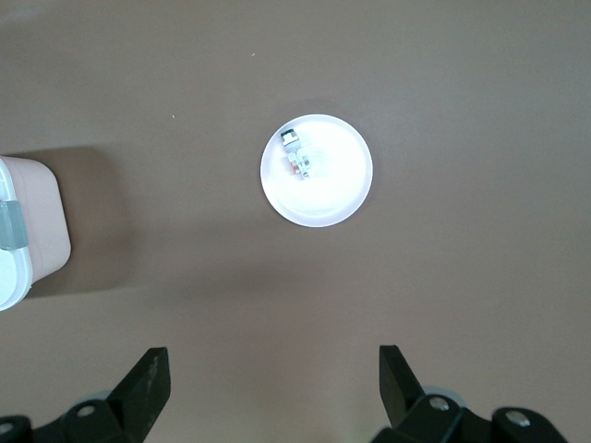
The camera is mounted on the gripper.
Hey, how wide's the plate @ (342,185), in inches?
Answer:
7.3
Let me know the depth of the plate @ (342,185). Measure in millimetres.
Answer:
605
